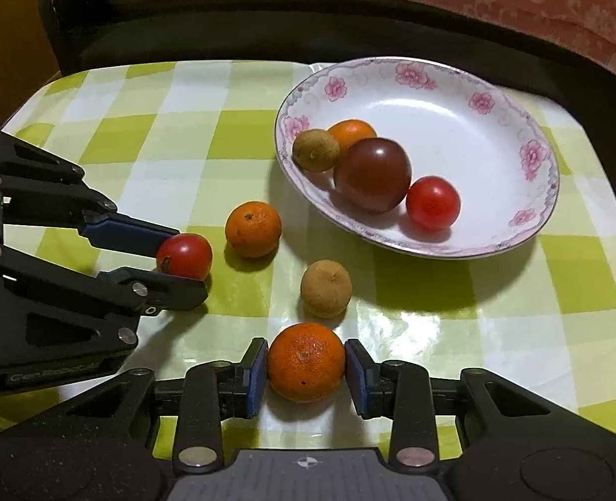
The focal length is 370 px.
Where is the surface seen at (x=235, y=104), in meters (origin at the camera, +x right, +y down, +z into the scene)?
(-0.058, -0.117, 0.278)

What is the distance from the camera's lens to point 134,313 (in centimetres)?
12.5

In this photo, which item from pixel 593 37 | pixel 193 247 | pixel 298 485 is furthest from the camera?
pixel 593 37

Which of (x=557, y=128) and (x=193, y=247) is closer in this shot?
(x=193, y=247)

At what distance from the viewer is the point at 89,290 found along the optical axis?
109 mm

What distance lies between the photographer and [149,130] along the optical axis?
26.4cm

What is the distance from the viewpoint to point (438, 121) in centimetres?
25.3

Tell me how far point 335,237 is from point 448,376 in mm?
98

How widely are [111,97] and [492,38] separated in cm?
34.7

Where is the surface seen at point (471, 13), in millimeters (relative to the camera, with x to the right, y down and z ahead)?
(139, -203, 247)

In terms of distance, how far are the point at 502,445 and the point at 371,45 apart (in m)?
0.32

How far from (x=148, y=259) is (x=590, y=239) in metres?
0.29

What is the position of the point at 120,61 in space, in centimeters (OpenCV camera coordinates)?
(-20.2, -20.4, 32.5)

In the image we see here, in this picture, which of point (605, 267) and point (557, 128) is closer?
point (605, 267)

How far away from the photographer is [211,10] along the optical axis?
11.05 inches

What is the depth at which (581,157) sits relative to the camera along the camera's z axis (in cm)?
24.1

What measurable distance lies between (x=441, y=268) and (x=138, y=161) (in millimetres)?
218

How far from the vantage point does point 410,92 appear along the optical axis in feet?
0.86

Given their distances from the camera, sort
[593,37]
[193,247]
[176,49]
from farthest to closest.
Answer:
[176,49] > [593,37] > [193,247]

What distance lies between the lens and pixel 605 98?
0.25 m

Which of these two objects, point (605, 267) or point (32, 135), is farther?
point (32, 135)

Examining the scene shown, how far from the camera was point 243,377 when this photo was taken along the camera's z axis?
0.345ft

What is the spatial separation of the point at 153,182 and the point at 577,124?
0.36 m
